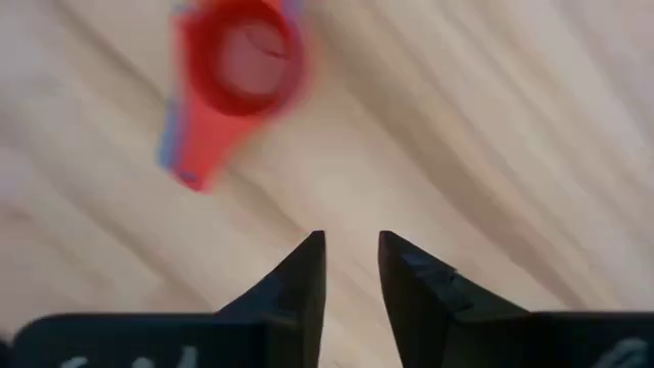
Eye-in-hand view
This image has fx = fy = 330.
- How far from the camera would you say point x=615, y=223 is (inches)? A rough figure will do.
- 11 in or so.
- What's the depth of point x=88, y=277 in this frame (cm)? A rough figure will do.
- 33 cm, roughly.
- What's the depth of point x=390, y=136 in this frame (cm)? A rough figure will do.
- Its depth is about 27 cm.
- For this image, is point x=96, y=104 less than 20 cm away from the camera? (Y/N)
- N
